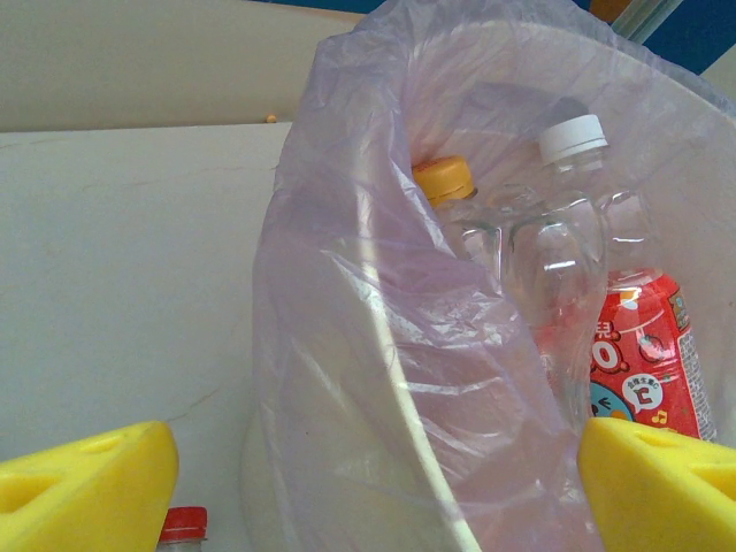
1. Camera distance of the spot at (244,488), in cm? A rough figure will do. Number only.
32
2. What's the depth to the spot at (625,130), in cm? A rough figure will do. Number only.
22
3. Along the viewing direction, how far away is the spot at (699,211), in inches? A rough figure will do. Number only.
9
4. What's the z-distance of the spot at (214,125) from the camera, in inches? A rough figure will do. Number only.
19
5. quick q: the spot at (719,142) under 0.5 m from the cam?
yes
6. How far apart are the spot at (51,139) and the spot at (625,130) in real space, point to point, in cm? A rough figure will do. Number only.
46
